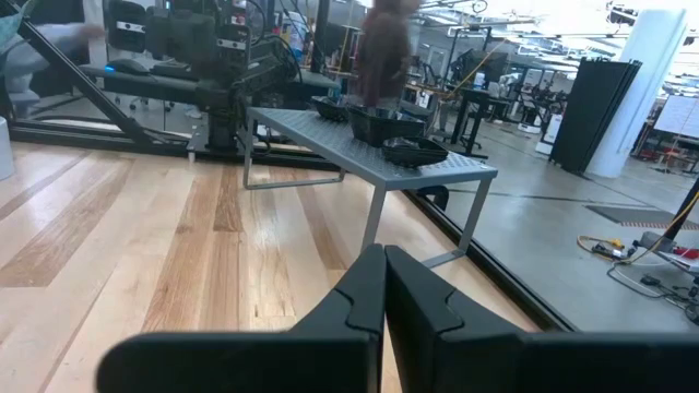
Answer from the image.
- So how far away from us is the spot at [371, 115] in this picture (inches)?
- The spot at [371, 115] sits about 18 inches away.
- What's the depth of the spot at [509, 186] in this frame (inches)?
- Around 156 inches.
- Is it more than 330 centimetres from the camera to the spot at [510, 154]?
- yes
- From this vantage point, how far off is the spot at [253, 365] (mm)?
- Around 36 millimetres.
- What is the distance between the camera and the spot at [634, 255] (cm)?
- Looks like 287 centimetres.
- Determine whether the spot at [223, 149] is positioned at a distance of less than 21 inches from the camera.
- no
